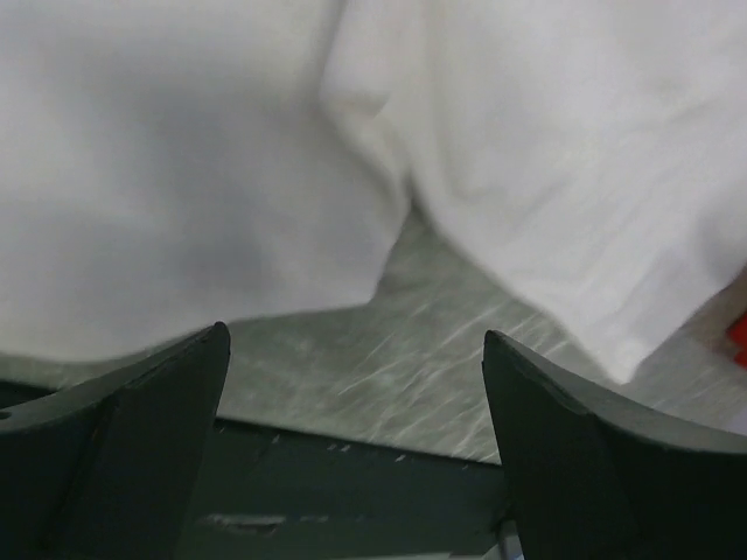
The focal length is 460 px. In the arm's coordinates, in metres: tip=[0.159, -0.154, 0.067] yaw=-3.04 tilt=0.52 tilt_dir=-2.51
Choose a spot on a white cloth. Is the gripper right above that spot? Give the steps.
White cloth: pixel (180, 193)
Where the gripper would land: (293, 246)
Gap right in the picture ≈ -0.039 m
Gap up in the picture ≈ 0.032 m
Picture right, in the arm's axes = (cos(yaw), sin(yaw)) = (cos(-3.04), sin(-3.04)) = (-0.995, -0.101)
Picture up, in the arm's axes = (-sin(yaw), cos(yaw)) = (0.101, -0.995)
Move = gap right × picture right + gap up × picture up = -0.039 × (-0.995, -0.101) + 0.032 × (0.101, -0.995) = (0.042, -0.028) m
New position = tip + move = (0.159, -0.154) + (0.042, -0.028) = (0.201, -0.182) m
Distance to move = √(0.042² + (-0.028)²) = 0.050 m
Lined up (within 0.02 m)? 0.050 ≥ 0.02, so no
